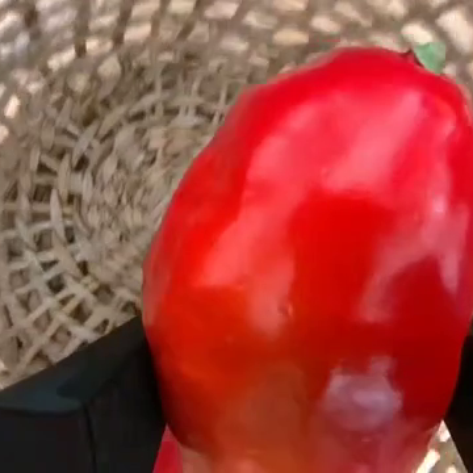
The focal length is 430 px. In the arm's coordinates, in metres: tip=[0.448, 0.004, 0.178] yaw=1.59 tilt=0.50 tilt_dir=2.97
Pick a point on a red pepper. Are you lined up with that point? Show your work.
Red pepper: at (321, 250)
Where the gripper would land: (303, 310)
Gap right in the picture ≈ -0.007 m, after correcting for the viewing angle (in raw pixels, the point is right of the landing spot)
Gap up in the picture ≈ 0.011 m
Picture right, in the arm's axes = (cos(yaw), sin(yaw)) = (cos(1.59), sin(1.59)) = (-0.019, 1.000)
Picture up, in the arm's axes = (-sin(yaw), cos(yaw)) = (-1.000, -0.019)
Move = gap right · picture right + gap up · picture up = -0.007 · (-0.019, 1.000) + 0.011 · (-1.000, -0.019) = (-0.011, -0.007) m
Target = tip + move = (0.448, 0.004) + (-0.011, -0.007) = (0.437, -0.003) m
Length of the move = √((-0.011)² + (-0.007)²) = 0.013 m
Lined up (within 0.02 m)? 0.013 < 0.02, so yes
